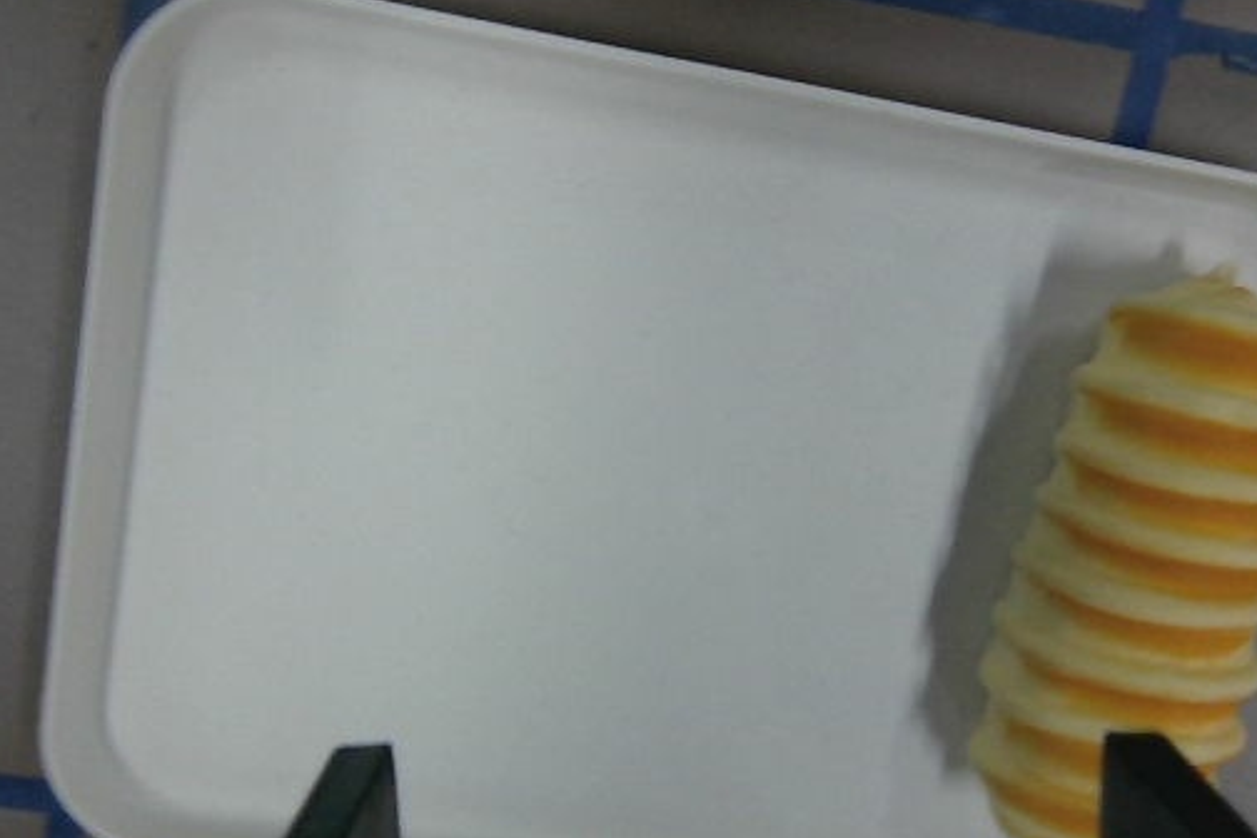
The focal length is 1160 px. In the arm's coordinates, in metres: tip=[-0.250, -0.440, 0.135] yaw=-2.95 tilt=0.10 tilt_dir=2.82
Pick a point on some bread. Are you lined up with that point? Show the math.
Bread: pixel (1158, 544)
Spot straight below the gripper: (653, 482)
Offset right in the image ≈ 0.114 m
Offset up in the image ≈ -0.008 m
Image right, in the arm's axes = (cos(yaw), sin(yaw)) = (cos(-2.95), sin(-2.95)) = (-0.982, -0.190)
Image up, in the arm's axes = (-sin(yaw), cos(yaw)) = (0.190, -0.982)
Move = offset right * image right + offset up * image up = 0.114 * (-0.982, -0.190) + (-0.008) * (0.190, -0.982) = (-0.113, -0.014) m
New position = tip + move = (-0.250, -0.440) + (-0.113, -0.014) = (-0.363, -0.454) m
Distance to move = sqrt((-0.113)^2 + (-0.014)^2) = 0.114 m
Lined up (within 0.02 m)? 0.114 >= 0.02, so no
